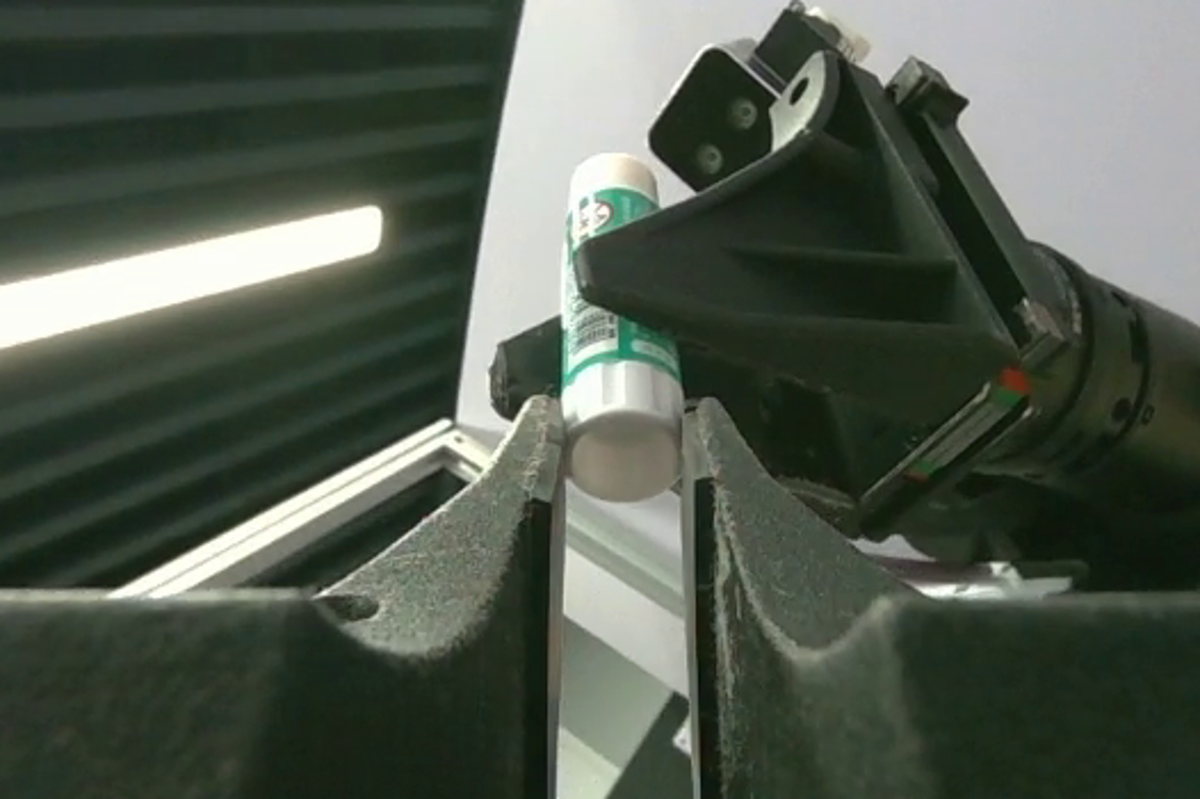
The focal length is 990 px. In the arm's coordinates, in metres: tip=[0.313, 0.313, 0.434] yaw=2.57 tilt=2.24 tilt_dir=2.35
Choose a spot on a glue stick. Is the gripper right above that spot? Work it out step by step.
Glue stick: pixel (621, 396)
Spot straight below the gripper: (626, 488)
Gap right in the image ≈ 0.003 m
Gap up in the image ≈ -0.014 m, ignoring height (the point only appears above the landing spot because of the viewpoint)
Image right, in the arm's axes = (cos(yaw), sin(yaw)) = (cos(2.57), sin(2.57)) = (-0.841, 0.541)
Image up, in the arm's axes = (-sin(yaw), cos(yaw)) = (-0.541, -0.841)
Move = gap right × image right + gap up × image up = 0.003 × (-0.841, 0.541) + (-0.014) × (-0.541, -0.841) = (0.005, 0.013) m
Goal = tip + move = (0.313, 0.313) + (0.005, 0.013) = (0.318, 0.326) m
Length of the move = √(0.005² + 0.013²) = 0.014 m
Lined up (within 0.02 m)? 0.014 < 0.02, so yes
